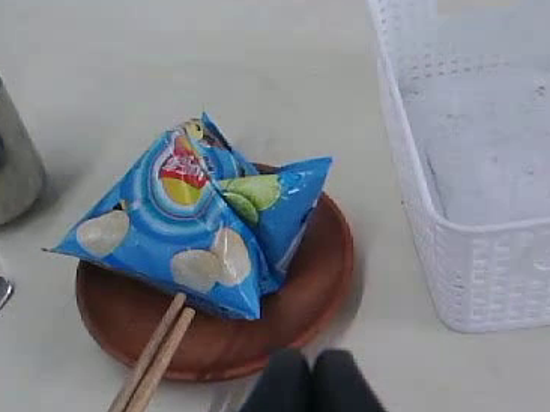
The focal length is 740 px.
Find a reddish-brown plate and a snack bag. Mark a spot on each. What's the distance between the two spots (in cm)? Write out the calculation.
Reddish-brown plate: pixel (120, 307), depth ≈ 39.2 cm
Snack bag: pixel (184, 224), depth ≈ 36.2 cm
Difference across the image ≈ 5.8 cm
Depth difference = 39.2 - 36.2 = 3.0 cm
Straight-line distance = sqrt(difference across the image^2 + depth difference^2) = sqrt(5.8^2 + 3.0^2) = 6.5 cm
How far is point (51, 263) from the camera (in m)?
0.435
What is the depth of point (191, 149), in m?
0.376
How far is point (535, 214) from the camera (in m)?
0.416
